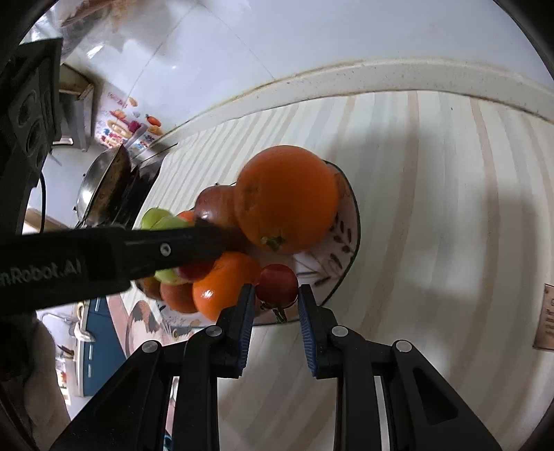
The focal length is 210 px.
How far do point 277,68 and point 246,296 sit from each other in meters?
0.320

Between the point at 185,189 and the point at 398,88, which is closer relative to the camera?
the point at 398,88

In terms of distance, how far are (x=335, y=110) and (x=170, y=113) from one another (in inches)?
17.62

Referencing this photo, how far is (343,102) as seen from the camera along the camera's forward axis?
23.7 centimetres

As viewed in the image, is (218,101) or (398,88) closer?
(398,88)

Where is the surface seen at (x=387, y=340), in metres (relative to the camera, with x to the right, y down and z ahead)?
(0.079, 0.073, 0.123)

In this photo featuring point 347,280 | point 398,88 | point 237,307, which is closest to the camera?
point 237,307

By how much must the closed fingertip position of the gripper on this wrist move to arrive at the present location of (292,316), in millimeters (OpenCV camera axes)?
(11, 22, 19)

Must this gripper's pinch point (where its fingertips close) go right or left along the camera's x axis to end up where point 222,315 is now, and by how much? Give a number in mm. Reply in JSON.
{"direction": "left", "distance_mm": 26}

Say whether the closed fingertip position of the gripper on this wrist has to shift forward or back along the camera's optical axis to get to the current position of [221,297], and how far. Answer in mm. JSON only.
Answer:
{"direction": "forward", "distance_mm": 22}

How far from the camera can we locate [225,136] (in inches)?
15.23

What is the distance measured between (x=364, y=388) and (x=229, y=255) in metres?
0.139

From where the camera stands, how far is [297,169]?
0.418 feet

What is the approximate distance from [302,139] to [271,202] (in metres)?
0.167

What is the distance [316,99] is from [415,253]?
0.260 meters

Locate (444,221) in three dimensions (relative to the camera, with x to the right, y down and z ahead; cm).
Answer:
(13.0, -1.1, 12.8)

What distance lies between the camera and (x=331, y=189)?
5.29 inches

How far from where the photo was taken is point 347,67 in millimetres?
201

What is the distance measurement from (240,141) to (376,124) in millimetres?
228

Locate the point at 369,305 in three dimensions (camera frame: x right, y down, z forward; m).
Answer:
(0.069, 0.051, 0.141)

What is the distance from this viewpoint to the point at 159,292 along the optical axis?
8.55 inches

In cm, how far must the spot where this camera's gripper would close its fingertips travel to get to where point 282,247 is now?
3.0

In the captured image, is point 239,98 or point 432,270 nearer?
point 432,270

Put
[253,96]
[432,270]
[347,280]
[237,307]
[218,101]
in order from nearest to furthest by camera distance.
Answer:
[237,307], [432,270], [347,280], [253,96], [218,101]

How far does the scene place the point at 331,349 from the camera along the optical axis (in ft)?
0.236

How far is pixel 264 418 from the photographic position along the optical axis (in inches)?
5.57

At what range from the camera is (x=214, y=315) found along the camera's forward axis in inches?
6.07
